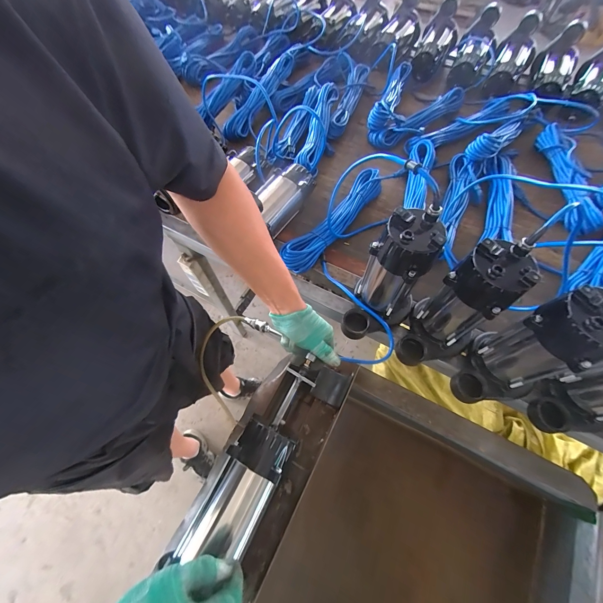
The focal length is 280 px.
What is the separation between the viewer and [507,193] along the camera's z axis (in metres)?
0.673

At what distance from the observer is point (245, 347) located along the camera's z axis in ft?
4.529

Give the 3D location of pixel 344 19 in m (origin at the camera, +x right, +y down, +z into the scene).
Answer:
(0.155, -1.011, 1.014)

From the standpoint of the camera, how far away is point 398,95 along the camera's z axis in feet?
2.805

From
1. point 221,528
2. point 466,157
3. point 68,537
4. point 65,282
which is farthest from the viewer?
point 68,537

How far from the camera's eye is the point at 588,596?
41.3 centimetres

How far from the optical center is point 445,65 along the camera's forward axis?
0.937 m

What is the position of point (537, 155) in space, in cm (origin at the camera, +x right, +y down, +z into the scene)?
(64.9, -40.2, 77.8)

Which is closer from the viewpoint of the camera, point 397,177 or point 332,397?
point 332,397

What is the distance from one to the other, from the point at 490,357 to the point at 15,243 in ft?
2.036

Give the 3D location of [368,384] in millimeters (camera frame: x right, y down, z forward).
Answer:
(126, 157, 533)

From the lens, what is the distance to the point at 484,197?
69.3cm

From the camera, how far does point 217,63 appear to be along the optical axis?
958 millimetres

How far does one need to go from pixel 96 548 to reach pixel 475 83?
2.113 metres

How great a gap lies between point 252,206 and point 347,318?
294 mm

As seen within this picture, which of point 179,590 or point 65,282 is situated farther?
point 179,590

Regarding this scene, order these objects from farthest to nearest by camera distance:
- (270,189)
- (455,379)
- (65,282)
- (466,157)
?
(466,157), (270,189), (455,379), (65,282)

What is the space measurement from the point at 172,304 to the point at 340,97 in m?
0.870

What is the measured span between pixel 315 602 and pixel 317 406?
1.437 ft

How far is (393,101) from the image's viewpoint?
33.42 inches

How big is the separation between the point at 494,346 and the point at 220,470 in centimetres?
51.6

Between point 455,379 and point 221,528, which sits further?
point 455,379

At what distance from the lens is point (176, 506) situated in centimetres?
109.5
